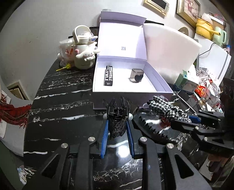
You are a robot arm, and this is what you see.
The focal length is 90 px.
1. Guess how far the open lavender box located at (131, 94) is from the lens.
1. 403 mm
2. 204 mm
2.
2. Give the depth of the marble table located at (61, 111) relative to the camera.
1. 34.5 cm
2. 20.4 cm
2.
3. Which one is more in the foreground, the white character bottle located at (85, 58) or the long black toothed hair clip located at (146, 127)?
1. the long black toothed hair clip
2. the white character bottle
1.
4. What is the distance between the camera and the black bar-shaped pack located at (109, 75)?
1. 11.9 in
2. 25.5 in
1.
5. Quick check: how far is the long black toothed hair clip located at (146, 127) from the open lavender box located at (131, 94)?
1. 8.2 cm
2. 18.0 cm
1.
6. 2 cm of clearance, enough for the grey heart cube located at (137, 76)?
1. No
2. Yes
1.
